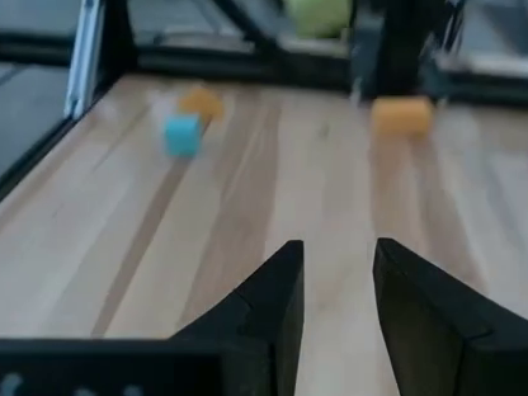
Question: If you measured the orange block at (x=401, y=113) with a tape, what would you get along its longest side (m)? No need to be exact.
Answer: 0.07

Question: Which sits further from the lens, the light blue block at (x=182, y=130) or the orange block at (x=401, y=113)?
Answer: orange block

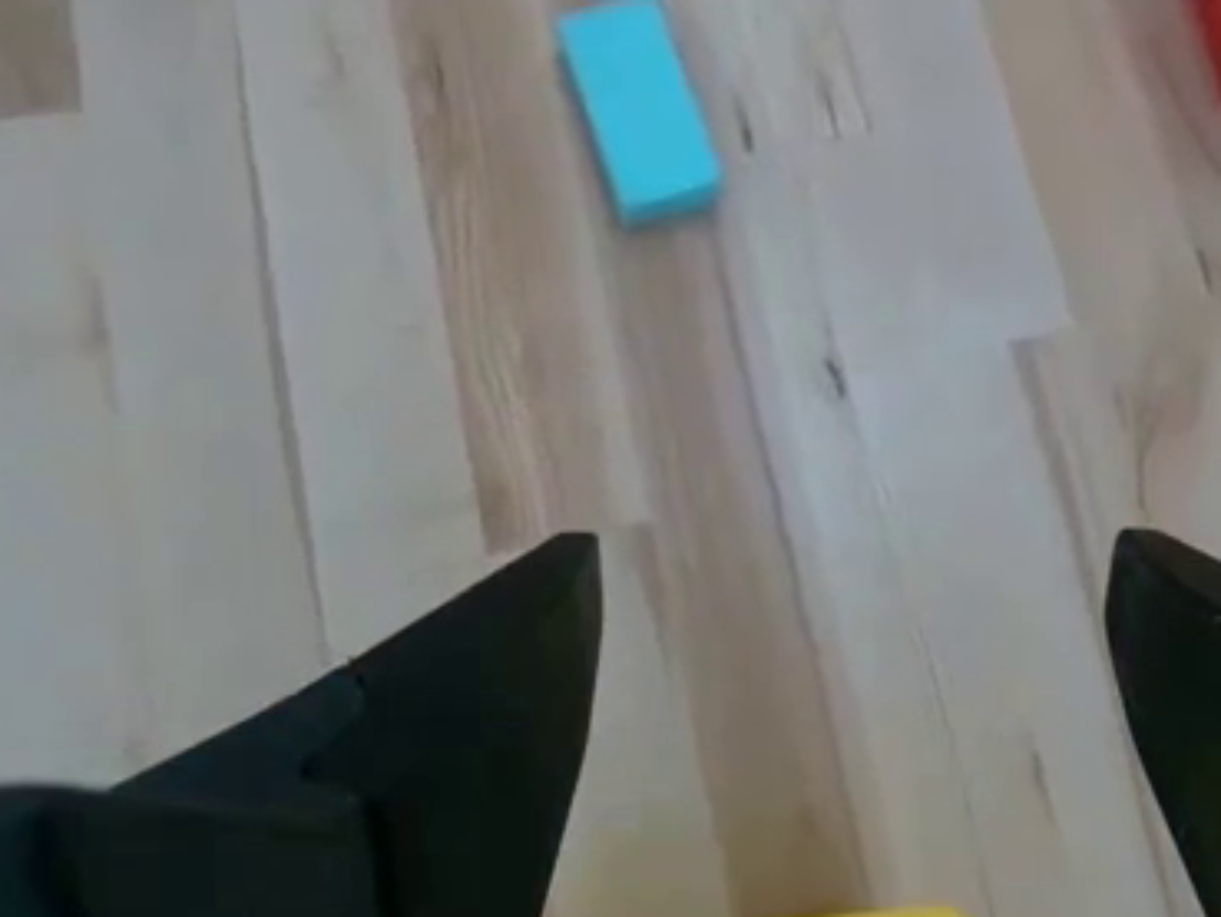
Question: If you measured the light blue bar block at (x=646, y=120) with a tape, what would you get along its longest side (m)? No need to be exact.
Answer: 0.06

